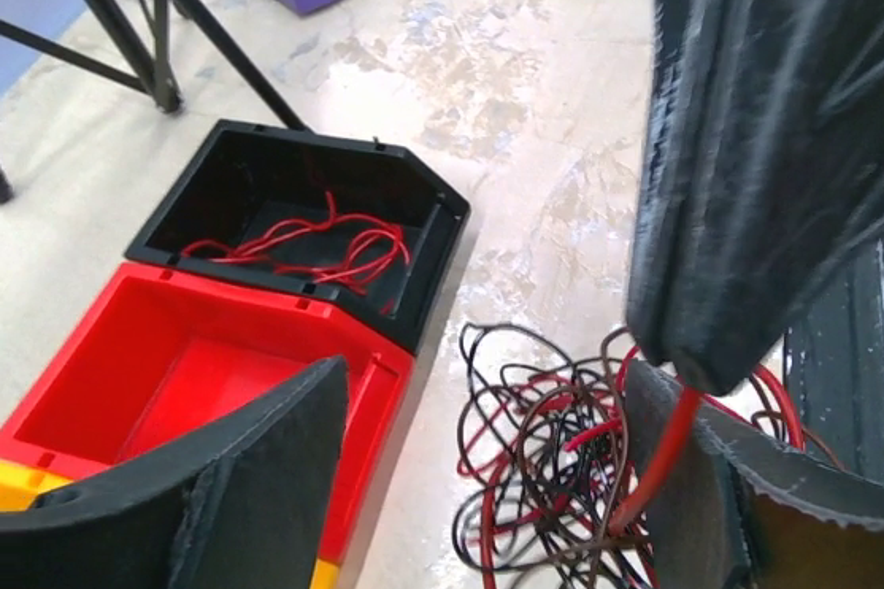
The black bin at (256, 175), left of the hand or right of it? Left
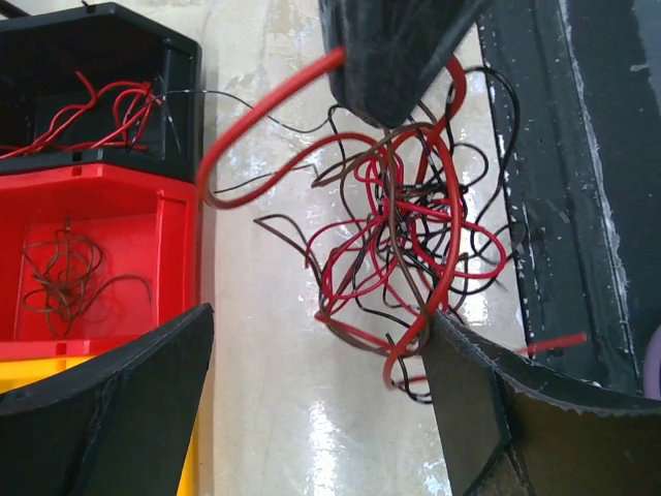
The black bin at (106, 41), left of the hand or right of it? Left
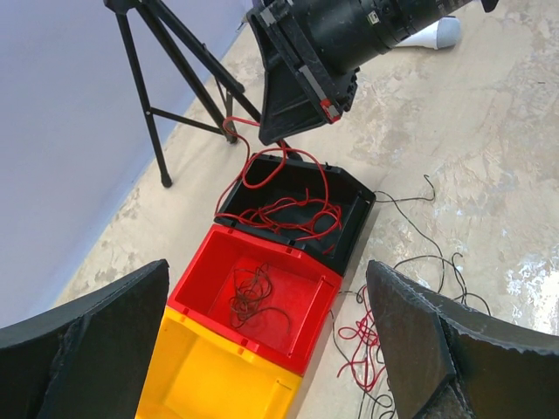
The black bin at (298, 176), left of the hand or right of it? Right
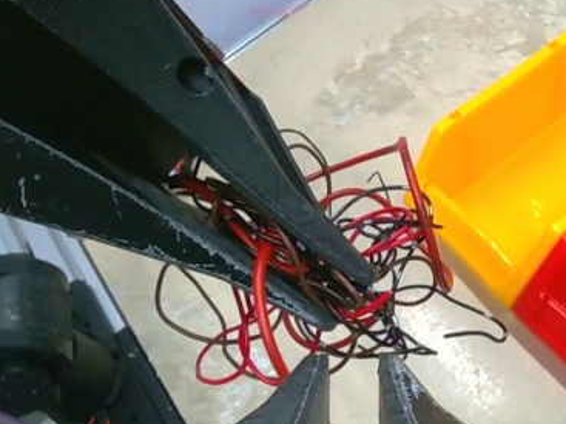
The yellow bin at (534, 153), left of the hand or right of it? Right
